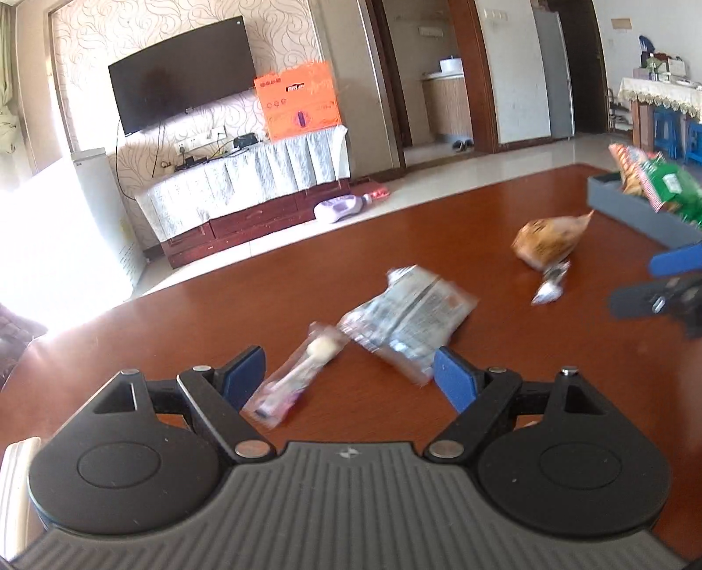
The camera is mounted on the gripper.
**I want to know how far the point at (x=598, y=150) is from the camera.
1) 4.87 meters
2) 10.30 meters
3) 2.30 meters**
3

**Find the distance between the point at (x=294, y=108) and the camera.
1) 3.29 meters
2) 0.78 meters
3) 1.60 meters**
3

**The point at (x=521, y=398) vs the point at (x=168, y=173): is the first one farther from the camera?
1) No
2) Yes**
1

